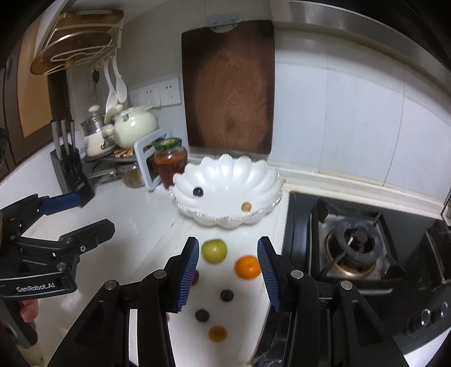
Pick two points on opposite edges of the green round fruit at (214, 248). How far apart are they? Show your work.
Actual size ≈ 4.5 cm
Endpoints: (213, 239), (216, 264)
Size in pixels = sqrt((216 - 213)^2 + (264 - 239)^2) = 25 px
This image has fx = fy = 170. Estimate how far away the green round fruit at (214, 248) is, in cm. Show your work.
Depth = focal length * actual size / size in pixels = 170 * 4.5 / 25 = 30.6 cm
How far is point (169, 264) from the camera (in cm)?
8.8
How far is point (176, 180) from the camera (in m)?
0.442
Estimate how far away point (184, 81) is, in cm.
42.8
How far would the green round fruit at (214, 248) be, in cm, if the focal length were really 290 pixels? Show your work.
Depth = focal length * actual size / size in pixels = 290 * 4.5 / 25 = 52.2 cm
